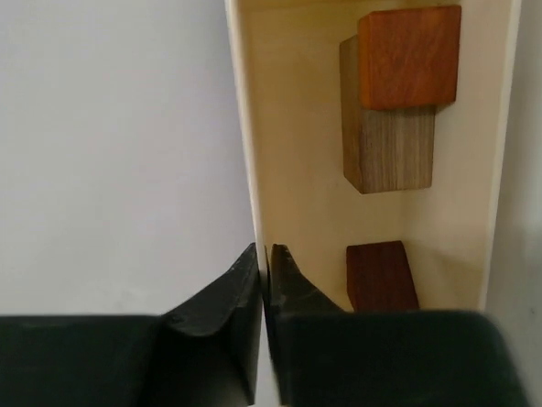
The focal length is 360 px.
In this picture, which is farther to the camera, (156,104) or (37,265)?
(156,104)

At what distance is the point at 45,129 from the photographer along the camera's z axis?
1.514 feet

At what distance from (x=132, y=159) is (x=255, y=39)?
37.9 centimetres

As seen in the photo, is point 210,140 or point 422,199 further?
point 210,140

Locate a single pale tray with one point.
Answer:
(246,123)

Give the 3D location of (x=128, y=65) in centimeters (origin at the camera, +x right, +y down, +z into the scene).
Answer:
(-19.4, -18.8, 49.5)

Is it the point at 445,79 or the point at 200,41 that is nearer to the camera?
the point at 445,79

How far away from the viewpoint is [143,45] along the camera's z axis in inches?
19.74

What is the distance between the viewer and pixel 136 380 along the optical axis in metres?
0.030

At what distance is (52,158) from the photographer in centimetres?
46.2

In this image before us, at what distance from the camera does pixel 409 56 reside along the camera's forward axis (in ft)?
0.396

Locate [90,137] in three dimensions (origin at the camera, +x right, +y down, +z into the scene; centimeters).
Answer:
(-23.8, -8.6, 47.6)

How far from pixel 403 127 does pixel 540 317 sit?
8.0cm

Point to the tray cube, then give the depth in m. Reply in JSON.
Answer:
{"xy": [408, 58], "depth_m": 0.121}

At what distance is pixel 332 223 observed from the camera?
0.616 feet

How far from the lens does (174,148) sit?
0.507m

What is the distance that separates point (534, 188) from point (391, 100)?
54 millimetres

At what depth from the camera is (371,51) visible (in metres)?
0.121

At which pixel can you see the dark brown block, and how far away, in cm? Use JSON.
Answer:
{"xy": [381, 277], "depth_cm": 17.8}

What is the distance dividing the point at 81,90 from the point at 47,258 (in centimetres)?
22.1
